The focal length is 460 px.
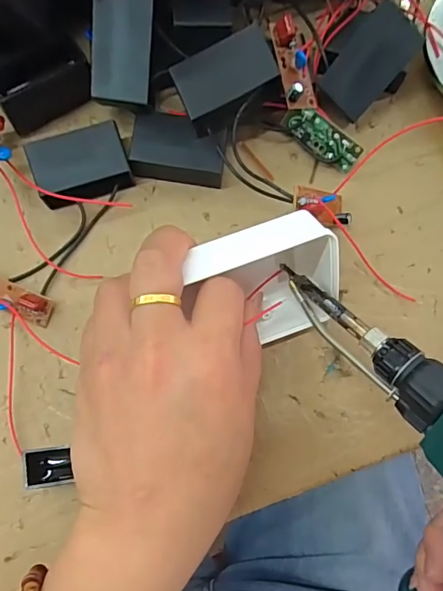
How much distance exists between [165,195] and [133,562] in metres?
0.184

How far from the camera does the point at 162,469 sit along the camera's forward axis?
6.41 inches

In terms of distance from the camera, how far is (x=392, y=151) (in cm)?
26.7

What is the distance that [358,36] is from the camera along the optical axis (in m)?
0.247

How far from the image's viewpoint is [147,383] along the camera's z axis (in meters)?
0.166

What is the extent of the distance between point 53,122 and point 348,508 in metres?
0.355

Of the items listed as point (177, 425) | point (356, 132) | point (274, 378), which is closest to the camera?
point (177, 425)

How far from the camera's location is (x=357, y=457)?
227 mm

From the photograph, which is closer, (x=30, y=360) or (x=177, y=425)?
(x=177, y=425)

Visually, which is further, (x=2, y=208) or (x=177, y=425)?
(x=2, y=208)

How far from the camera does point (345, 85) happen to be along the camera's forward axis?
25.3cm

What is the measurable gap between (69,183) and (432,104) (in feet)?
0.669

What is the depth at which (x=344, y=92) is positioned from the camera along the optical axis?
254 millimetres

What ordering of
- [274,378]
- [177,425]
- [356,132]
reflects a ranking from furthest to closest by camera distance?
1. [356,132]
2. [274,378]
3. [177,425]

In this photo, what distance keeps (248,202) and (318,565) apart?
11.77 inches

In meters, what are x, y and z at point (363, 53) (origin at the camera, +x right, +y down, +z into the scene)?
(0.072, -0.118, 0.248)

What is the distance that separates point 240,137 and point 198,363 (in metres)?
0.151

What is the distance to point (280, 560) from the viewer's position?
0.364 m

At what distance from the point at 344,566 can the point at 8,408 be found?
11.59 inches

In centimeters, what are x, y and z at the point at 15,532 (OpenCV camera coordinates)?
(-10.3, 12.1, 21.7)

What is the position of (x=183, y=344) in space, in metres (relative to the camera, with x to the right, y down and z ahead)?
(-0.014, 0.020, 0.170)

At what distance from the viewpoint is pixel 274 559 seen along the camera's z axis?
1.209 feet
